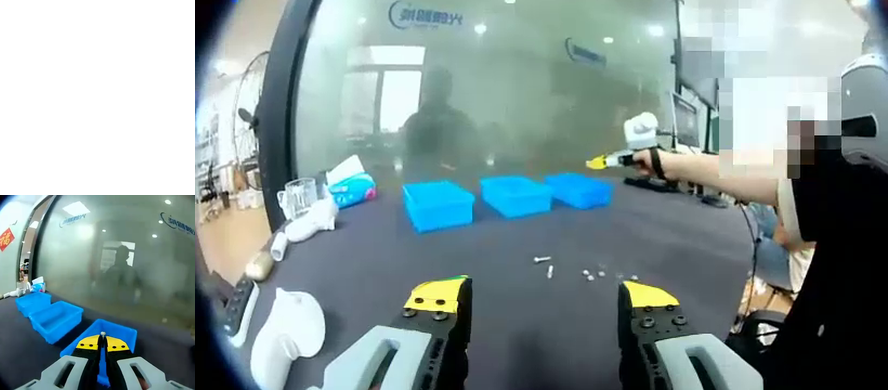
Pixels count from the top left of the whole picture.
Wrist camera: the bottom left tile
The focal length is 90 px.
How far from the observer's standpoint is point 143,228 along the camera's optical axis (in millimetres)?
258

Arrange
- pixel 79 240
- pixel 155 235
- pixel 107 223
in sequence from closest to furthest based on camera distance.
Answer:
pixel 155 235 → pixel 107 223 → pixel 79 240

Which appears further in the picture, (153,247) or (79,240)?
(79,240)

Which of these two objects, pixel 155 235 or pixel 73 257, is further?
pixel 73 257

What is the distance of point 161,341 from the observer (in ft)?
0.67

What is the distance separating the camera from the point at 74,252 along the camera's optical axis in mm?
433

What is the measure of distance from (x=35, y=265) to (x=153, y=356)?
1.00 meters

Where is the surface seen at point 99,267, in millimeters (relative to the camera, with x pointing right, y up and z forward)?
(9, 118, 389)

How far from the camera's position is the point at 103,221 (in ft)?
1.07

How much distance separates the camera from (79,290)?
0.47 metres

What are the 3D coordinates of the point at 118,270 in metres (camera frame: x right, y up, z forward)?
(0.087, 0.096, 0.356)

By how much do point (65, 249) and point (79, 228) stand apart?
0.498ft

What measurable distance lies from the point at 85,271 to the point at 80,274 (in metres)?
0.04

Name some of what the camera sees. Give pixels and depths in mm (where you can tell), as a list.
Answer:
- frosted glass wall [140, 268]
- small screw [102, 334]: 113 mm
- dark table [22, 349]

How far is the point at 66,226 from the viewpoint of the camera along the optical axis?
42.5 centimetres

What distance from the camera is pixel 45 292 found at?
560 mm

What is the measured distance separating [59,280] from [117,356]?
55.3 centimetres

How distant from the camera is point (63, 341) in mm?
200
